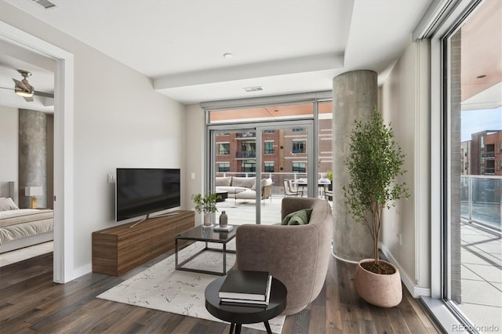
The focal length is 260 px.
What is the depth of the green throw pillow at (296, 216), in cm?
255.3
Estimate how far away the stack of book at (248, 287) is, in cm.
134.4
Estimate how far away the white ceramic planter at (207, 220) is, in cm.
352.5
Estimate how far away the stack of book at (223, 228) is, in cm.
342.8
